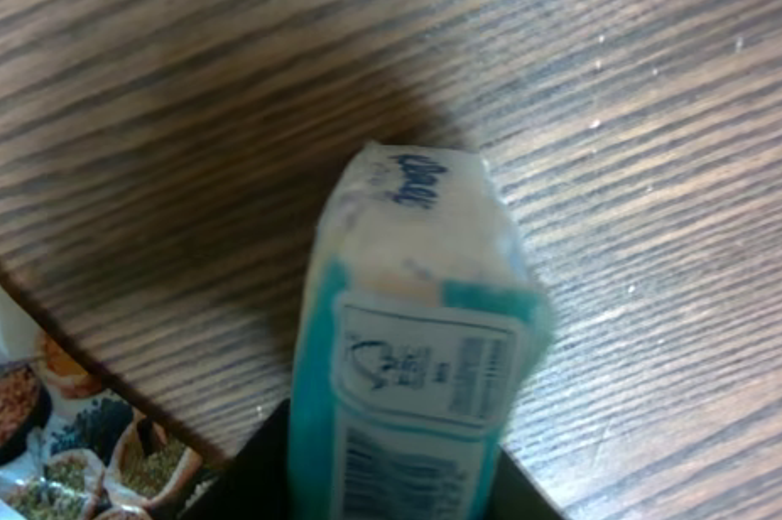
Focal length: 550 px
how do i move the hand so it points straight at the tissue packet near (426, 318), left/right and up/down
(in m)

0.006 meters to the right and 0.040 meters up should do it.

